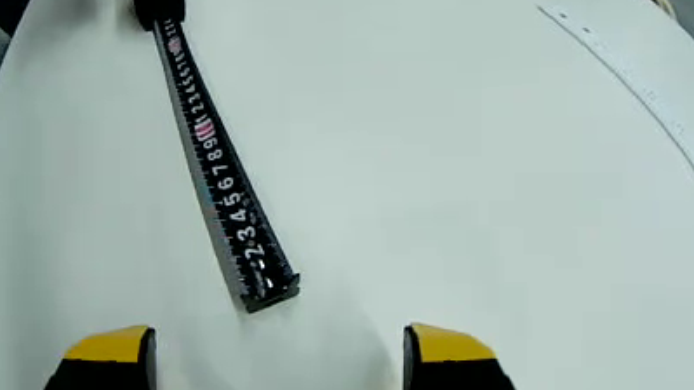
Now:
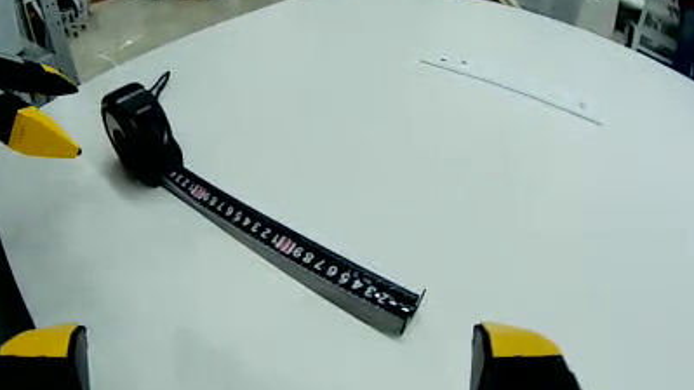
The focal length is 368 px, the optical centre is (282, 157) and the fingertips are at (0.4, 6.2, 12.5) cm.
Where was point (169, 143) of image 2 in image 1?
out of view
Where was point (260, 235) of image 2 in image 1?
[190, 108]
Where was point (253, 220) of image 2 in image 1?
[196, 89]
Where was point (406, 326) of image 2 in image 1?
[262, 308]
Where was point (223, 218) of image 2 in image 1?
[175, 77]
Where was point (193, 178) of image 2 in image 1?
[179, 31]
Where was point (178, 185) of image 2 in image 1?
[163, 33]
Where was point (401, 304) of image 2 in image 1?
[267, 274]
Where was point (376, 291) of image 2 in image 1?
[253, 238]
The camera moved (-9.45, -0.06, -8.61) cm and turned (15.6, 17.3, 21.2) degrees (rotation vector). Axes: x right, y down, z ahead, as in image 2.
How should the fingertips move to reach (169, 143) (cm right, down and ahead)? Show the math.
In image 1: out of view, so can't triangulate
Depth by eye ≈ 33.2 cm
Right of the camera ≈ -10.5 cm
Down from the camera ≈ -1.3 cm
Offset = (right, down, depth) - fingertips = (-10.5, -1.3, 33.2) - (0.4, 6.2, 12.5) = (-10.9, -7.5, 20.7) cm
Between the fingers? no
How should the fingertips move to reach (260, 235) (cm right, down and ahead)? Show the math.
In image 1: (190, 108)
Lens distortion: small
Corrected for the turn = (190, 108) rotated by (-15.6, -17.3, -21.2) degrees = (63, 273)
Parallax in x = 63 - 260 = -197 px
Pixels from centre = 63 - 282 = -219 px
Depth = (focal length * move right - pixels from centre * move ahead) / parallax = (368 * (-9.45) - (-219) * (-8.61)) / (-197) = (-3477.6 - 1885.59) / (-197) = -5363.19 / (-197) = 27.2 cm
Right of the camera = (x - centre x) * depth / focal length = (260 - 282) * 27.2 / 368 = -1.6 cm
Down from the camera = (y - centre y) * depth / focal length = (235 - 157) * 27.2 / 368 = 5.8 cm
Offset = (right, down, depth) - fingertips = (-1.6, 5.8, 27.2) - (0.4, 6.2, 12.5) = (-2.0, -0.4, 14.7) cm
Between the fingers? no
